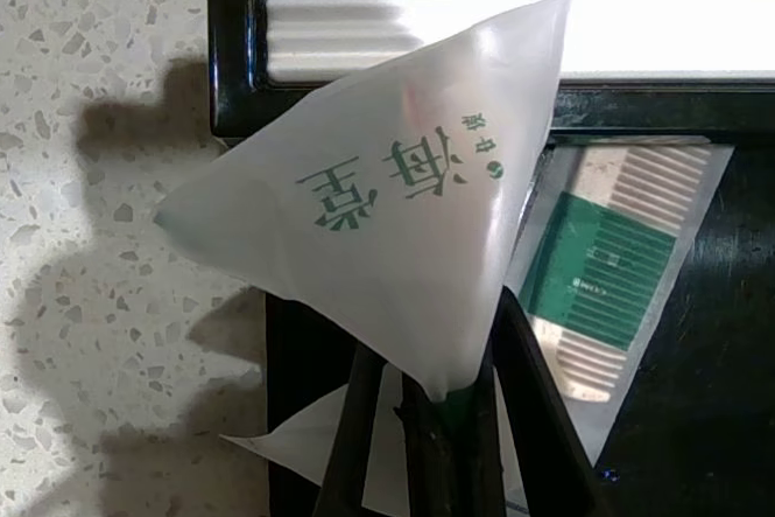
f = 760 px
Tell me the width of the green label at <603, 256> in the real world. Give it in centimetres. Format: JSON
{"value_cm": 2.8}
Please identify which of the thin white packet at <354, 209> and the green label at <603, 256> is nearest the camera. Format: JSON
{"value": "thin white packet"}
